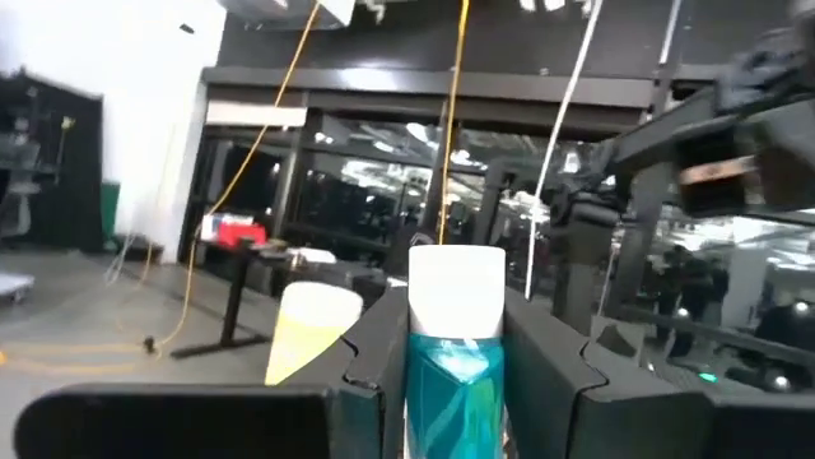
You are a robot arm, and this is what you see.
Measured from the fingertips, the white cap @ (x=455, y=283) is 0.018 metres away.
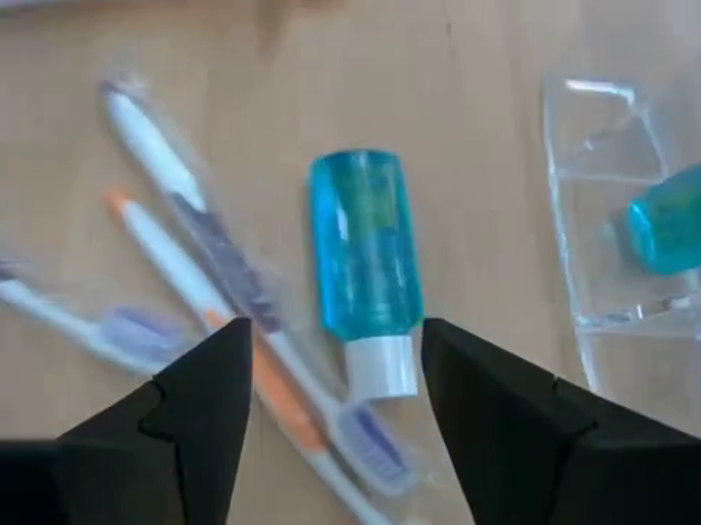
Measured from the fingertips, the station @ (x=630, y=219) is 0.162 metres away.
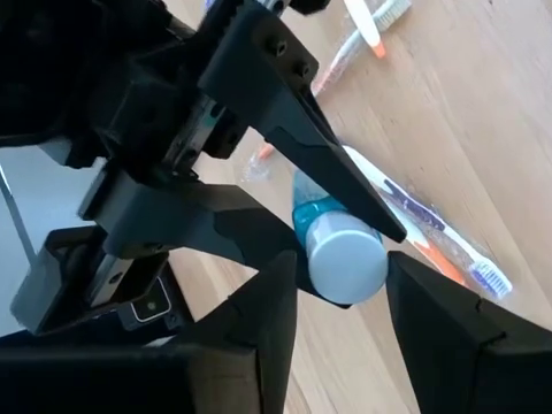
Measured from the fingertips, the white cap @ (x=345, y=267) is 0.002 metres away.
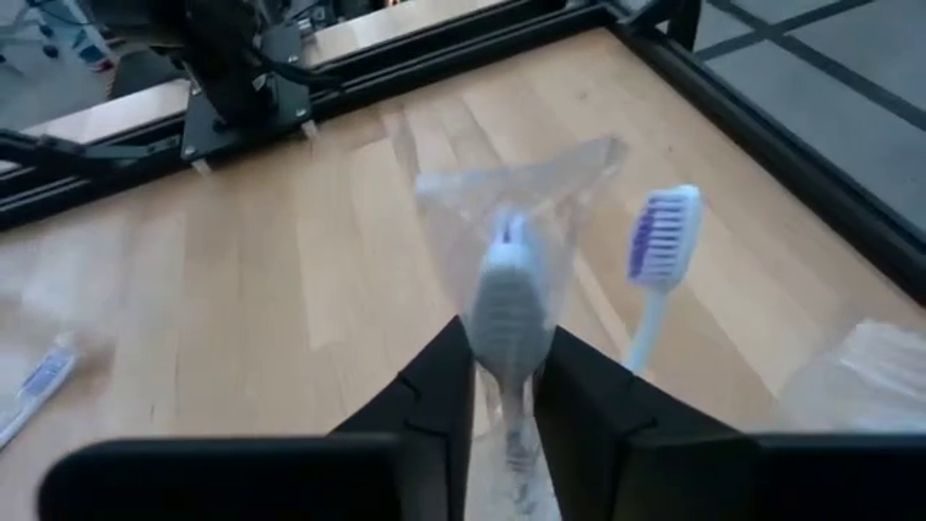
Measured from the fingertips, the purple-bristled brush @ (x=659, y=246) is 0.066 metres away.
